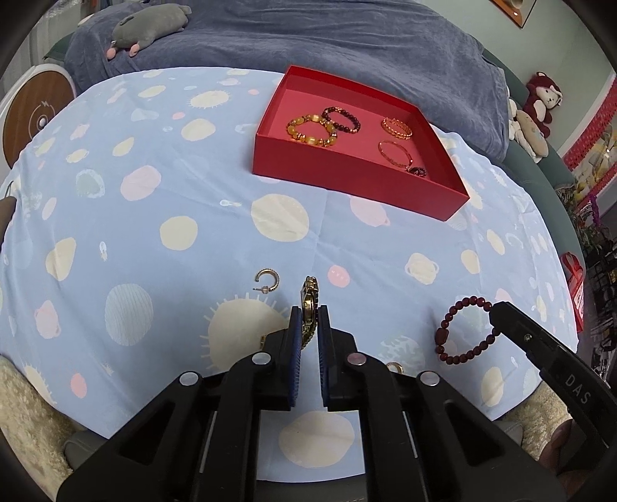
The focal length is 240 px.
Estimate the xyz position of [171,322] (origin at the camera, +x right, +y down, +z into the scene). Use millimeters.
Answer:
(-97, 51, 143)

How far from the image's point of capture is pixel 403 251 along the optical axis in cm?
22.4

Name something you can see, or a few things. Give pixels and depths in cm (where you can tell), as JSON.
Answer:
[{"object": "dark red bead bracelet", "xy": [464, 331]}, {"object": "amber bead bracelet", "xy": [312, 131]}, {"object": "red box", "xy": [359, 181], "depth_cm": 22.6}, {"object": "gold link watch", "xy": [309, 306], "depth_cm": 12.5}, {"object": "worktop", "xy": [154, 216], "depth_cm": 17.8}, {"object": "gold hoop earring", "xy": [267, 281]}]

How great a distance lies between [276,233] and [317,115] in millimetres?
229

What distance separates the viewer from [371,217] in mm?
235

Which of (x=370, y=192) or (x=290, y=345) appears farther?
(x=370, y=192)

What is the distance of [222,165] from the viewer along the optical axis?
22.4cm

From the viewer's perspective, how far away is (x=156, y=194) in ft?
0.618

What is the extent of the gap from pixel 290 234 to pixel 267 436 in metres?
0.161

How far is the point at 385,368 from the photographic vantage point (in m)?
0.073

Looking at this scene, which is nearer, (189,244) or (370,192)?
(189,244)

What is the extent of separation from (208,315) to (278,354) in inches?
3.58

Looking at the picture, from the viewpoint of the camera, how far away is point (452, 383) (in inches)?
6.53

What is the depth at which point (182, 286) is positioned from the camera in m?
0.158

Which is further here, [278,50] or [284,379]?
[278,50]

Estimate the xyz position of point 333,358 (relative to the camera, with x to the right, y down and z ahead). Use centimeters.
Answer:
(0.9, 3.9, 7.9)

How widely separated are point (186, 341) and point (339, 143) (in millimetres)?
284

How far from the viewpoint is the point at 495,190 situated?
38.2cm
